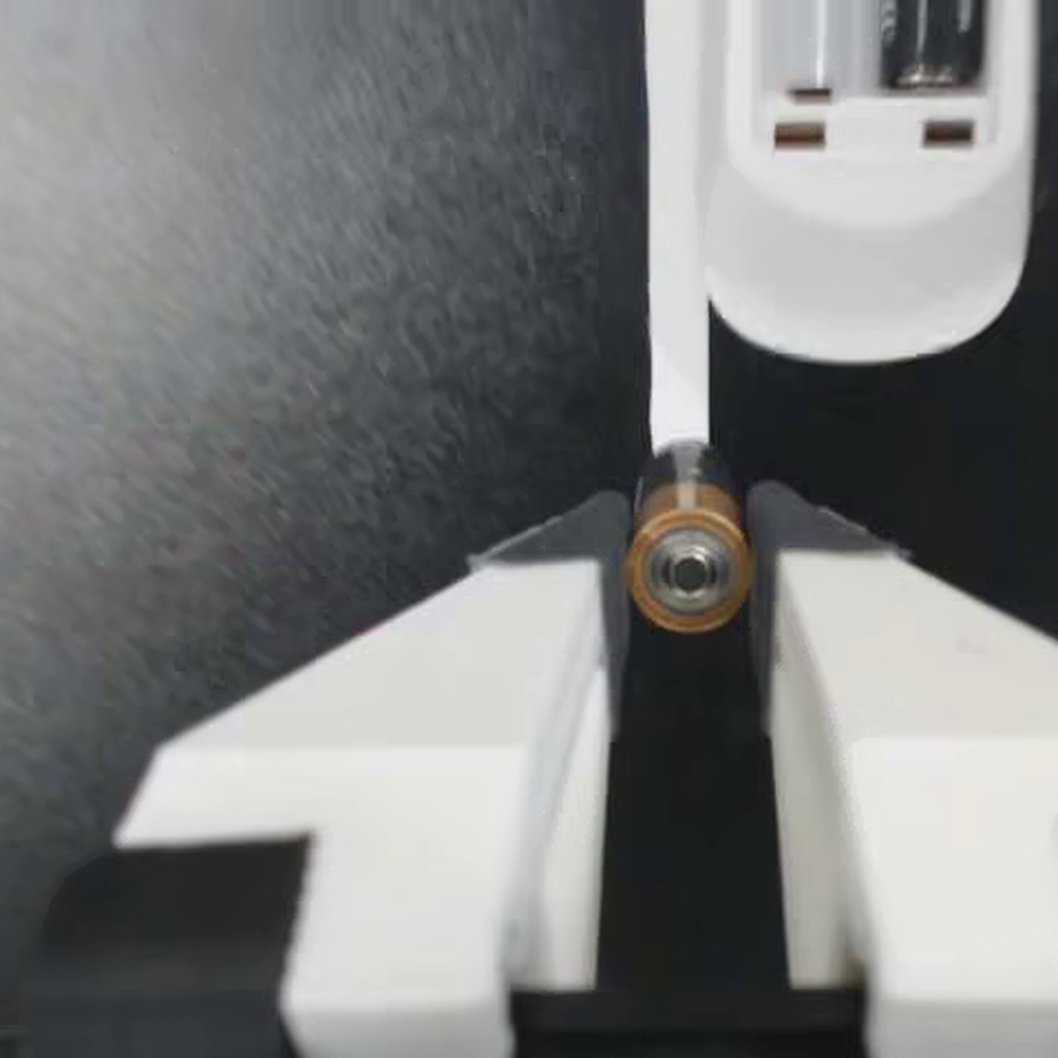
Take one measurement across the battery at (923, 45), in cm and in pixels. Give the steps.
Real size ≈ 1.3 cm
Edges: (882, 45), (984, 45)
Size in the image = 984 - 882 = 102 px
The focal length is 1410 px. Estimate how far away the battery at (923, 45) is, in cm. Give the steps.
Depth = focal length · real size / size in the image = 1410 · 1.3 / 102 = 18.0 cm
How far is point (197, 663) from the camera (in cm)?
22.5
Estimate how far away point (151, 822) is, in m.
0.064
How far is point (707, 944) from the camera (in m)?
0.232
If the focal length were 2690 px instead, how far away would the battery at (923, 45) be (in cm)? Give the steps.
Depth = focal length · real size / size in the image = 2690 · 1.3 / 102 = 34.3 cm
